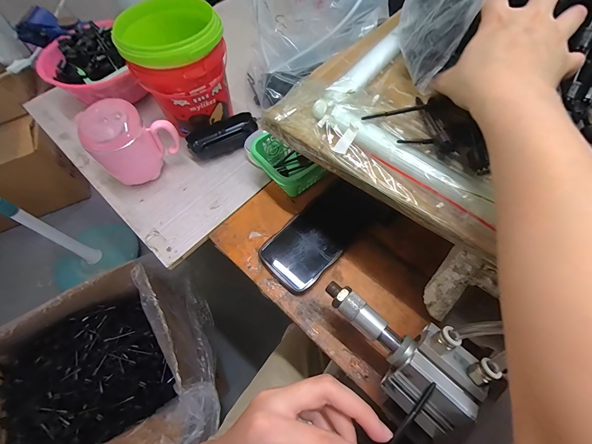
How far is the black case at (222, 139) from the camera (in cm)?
45.5
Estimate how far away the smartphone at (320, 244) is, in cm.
36.4
